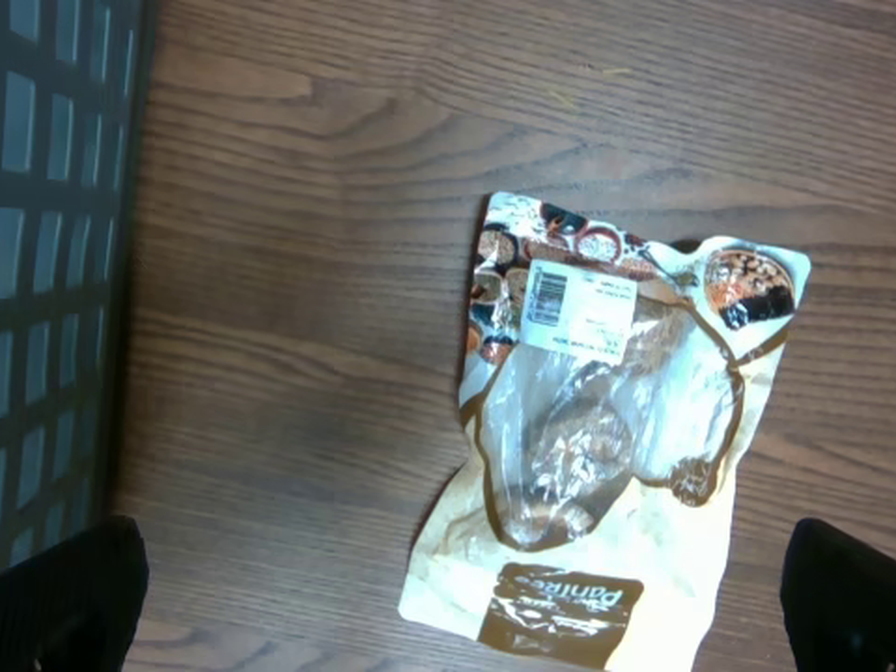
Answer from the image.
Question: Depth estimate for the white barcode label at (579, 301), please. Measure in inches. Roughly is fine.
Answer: Around 11 in

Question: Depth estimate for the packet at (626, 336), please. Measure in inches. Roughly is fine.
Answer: Around 11 in

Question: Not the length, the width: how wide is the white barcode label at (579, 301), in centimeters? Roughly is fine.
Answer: Around 5 cm

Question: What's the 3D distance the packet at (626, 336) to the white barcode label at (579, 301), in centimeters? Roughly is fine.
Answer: Around 3 cm

